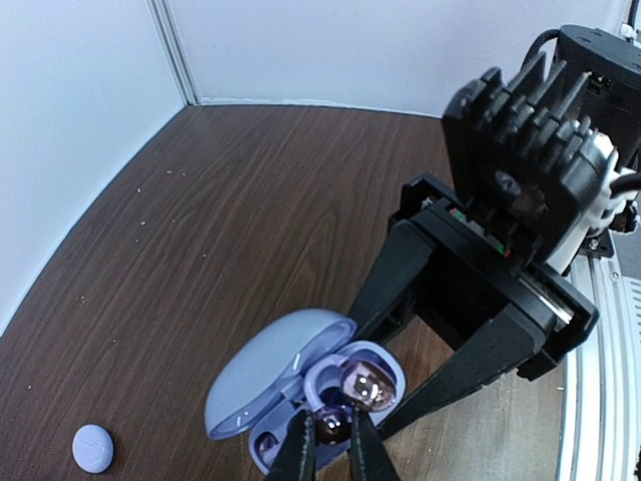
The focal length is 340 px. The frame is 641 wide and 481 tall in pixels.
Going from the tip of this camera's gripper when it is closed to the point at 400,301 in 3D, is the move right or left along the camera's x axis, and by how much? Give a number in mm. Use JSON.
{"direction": "right", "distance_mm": 26}

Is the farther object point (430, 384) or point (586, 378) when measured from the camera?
point (586, 378)

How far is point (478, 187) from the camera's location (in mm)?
80

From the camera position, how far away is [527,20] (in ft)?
1.234

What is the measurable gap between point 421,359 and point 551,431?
5.56 inches

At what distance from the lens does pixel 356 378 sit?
0.306 ft

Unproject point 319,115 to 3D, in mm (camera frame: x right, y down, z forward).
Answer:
(-16, -233, 552)

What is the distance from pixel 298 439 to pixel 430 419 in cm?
21.7

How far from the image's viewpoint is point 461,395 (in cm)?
10.3

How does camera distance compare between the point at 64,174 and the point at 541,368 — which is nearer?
the point at 541,368

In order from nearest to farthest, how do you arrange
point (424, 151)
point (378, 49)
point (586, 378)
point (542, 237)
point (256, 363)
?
point (542, 237) → point (256, 363) → point (586, 378) → point (424, 151) → point (378, 49)

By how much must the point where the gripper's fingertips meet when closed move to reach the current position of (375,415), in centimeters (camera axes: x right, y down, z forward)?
(1.4, 0.0, 0.6)

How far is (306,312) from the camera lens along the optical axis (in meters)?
0.105

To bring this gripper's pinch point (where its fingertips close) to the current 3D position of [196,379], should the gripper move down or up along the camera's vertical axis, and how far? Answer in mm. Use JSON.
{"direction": "down", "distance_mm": 69}

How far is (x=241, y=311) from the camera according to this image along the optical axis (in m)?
0.333

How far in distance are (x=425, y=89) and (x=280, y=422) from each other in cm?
58.4

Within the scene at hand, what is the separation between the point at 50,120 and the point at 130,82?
0.195 meters

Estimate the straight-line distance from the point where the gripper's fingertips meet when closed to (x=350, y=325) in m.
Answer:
0.033

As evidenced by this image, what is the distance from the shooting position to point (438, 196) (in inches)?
5.71

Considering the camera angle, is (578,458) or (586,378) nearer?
(578,458)

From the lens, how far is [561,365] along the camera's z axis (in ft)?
0.840

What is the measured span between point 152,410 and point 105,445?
0.062 m

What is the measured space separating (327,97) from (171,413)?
59.0 centimetres

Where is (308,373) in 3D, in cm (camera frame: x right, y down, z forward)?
(-0.6, 3.7, 9.7)

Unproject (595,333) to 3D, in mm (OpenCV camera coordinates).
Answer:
(274, 85, 266)

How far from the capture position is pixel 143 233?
0.421m

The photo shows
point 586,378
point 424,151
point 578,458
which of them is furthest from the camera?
point 424,151
